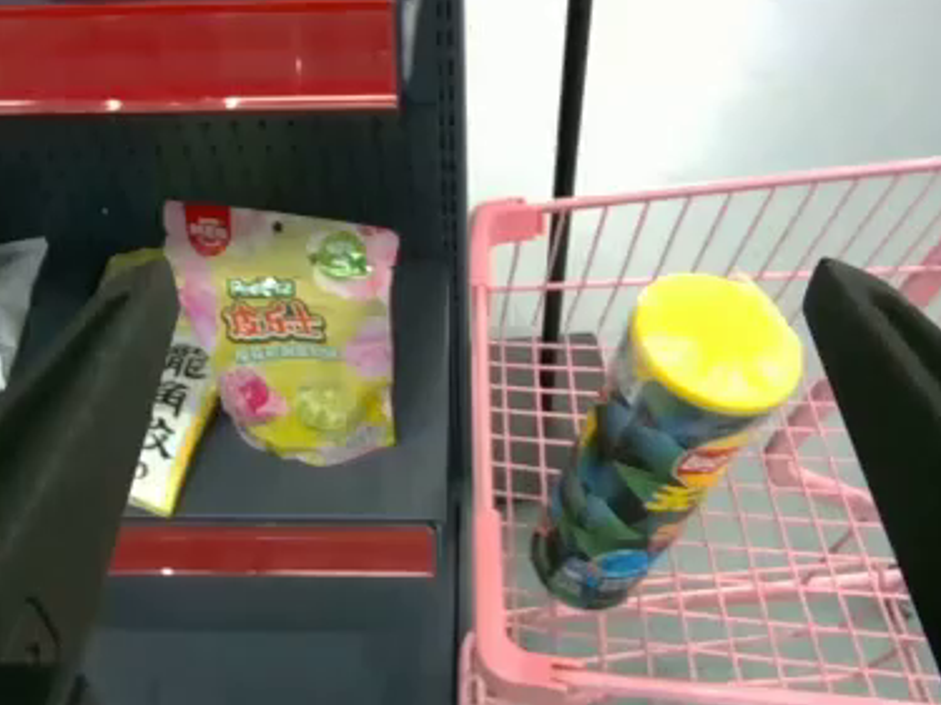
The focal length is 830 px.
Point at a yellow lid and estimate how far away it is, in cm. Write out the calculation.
Pixel: (718, 352)
Endpoints: (633, 328), (801, 360)
Size in pixels = sqrt((801 - 633)**2 + (360 - 328)**2) = 171 px
Real size ~ 6.7 cm
Depth = focal length * real size / size in pixels = 830 * 6.7 / 171 = 32.5 cm
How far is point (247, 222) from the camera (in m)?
0.57
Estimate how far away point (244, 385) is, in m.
0.62
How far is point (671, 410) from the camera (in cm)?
32.4
